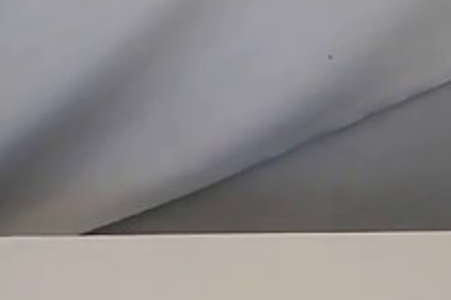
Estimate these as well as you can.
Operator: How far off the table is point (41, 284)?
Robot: Measured up from the table, point (41, 284) is at 0.0 cm.
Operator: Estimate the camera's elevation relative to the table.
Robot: The camera is 29.1 cm above the table.
